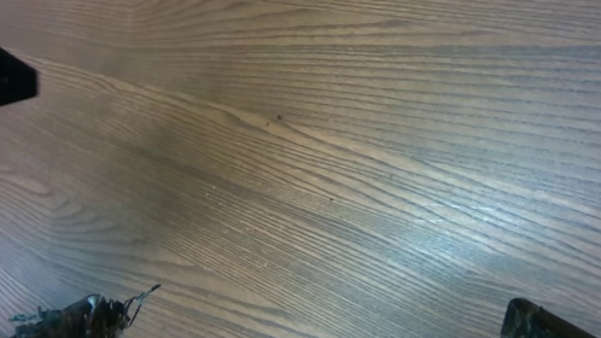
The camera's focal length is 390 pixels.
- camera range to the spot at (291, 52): 40.1 centimetres
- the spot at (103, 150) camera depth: 48.8 centimetres
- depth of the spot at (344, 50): 37.6 centimetres
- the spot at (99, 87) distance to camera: 51.5 centimetres
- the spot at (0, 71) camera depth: 19.8 centimetres
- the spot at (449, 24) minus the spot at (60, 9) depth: -25.0 centimetres
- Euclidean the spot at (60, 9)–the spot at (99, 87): 17.6 centimetres
